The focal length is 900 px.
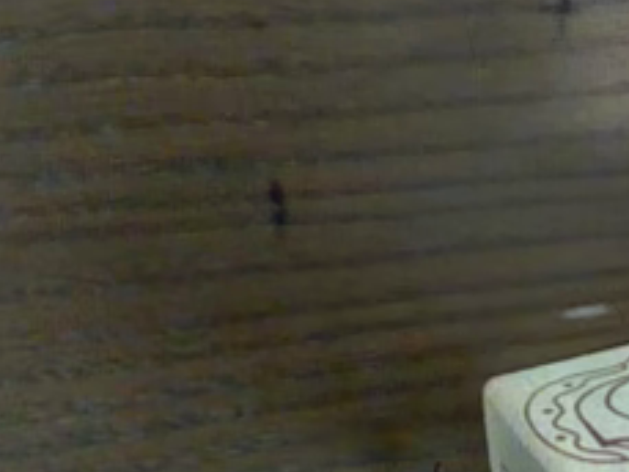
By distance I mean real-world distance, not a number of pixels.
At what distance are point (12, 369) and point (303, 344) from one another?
0.029 m

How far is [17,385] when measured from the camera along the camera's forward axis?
0.312 feet

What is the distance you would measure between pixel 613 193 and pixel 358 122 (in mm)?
31

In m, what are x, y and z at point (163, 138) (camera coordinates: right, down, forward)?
(-0.015, -0.010, 0.093)

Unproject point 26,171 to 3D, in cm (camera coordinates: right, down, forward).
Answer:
(-2.7, -0.6, 9.2)

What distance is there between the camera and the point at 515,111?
97 mm

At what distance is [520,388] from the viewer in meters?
0.096

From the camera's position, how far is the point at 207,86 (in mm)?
93

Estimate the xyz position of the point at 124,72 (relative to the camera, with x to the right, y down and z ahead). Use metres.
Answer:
(-0.018, -0.016, 0.091)

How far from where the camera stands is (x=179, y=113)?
9.3 cm

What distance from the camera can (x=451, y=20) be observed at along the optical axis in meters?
0.095

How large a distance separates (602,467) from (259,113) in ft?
0.159

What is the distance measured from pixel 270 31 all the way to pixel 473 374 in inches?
1.74

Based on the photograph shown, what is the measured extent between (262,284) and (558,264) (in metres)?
0.034

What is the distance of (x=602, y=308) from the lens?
102 mm

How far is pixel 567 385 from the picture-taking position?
9.4 centimetres

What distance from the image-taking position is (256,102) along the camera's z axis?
3.68 inches

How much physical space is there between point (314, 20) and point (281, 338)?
0.034 m
